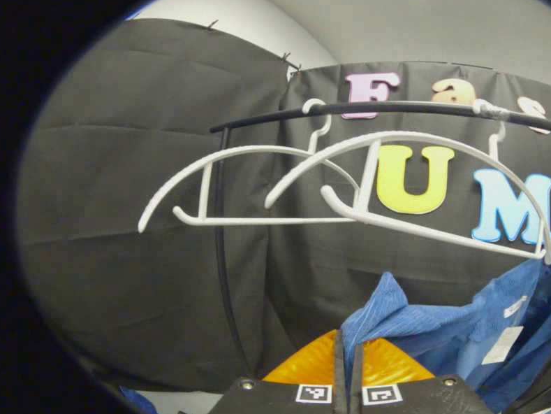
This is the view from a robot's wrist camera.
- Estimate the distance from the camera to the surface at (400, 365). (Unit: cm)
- 7.1 cm from the camera.
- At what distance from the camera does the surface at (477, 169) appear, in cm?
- Maybe 53.4 cm.
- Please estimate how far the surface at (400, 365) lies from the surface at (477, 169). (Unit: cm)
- The distance is about 82.9 cm.
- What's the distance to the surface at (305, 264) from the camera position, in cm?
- The surface at (305, 264) sits about 95.6 cm away.
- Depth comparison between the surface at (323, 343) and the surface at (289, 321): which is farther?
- The surface at (289, 321) is farther.
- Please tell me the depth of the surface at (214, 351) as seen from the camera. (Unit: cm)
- Its depth is about 87.0 cm.
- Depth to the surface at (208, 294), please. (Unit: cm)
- Its depth is about 90.8 cm.
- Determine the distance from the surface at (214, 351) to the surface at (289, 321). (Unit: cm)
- Just about 45.2 cm.
